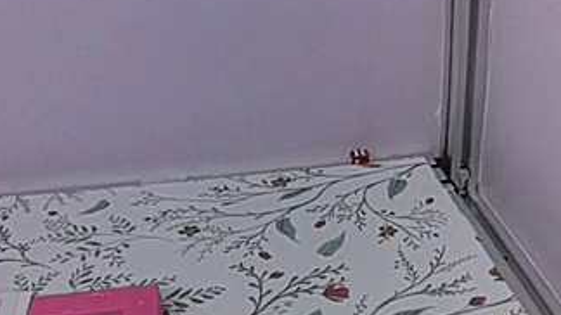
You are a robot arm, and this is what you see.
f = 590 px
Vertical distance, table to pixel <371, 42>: 96 mm
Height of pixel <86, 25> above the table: 134 mm
